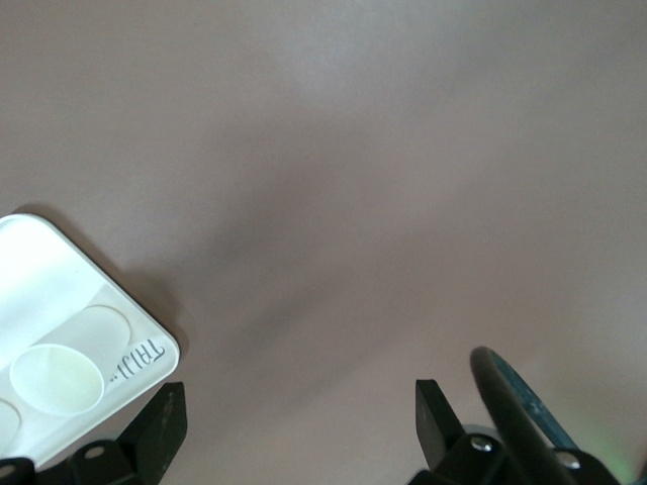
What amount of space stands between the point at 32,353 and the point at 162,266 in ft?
0.417

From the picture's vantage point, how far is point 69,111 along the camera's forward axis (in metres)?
0.334

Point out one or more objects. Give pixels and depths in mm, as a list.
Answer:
- cup (55, 375): 364 mm
- tray (39, 293): 391 mm

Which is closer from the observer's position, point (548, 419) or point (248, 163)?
point (248, 163)

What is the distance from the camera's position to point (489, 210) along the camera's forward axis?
14.92 inches

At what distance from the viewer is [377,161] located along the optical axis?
35.8 centimetres

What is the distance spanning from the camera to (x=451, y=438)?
4.42 inches

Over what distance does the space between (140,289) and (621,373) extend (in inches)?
21.64

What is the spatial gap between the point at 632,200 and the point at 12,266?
2.004ft

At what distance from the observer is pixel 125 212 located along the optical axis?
368mm

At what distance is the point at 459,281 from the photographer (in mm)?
405

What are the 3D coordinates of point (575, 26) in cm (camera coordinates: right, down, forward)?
(20.9, -18.2, 32.4)

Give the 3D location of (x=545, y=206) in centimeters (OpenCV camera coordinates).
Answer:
(21.4, -3.7, 37.9)

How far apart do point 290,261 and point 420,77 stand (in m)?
0.206

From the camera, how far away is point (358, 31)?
320 mm

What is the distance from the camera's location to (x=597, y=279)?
0.410 meters

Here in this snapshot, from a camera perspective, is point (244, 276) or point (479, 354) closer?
point (479, 354)

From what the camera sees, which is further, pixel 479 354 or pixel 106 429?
pixel 106 429
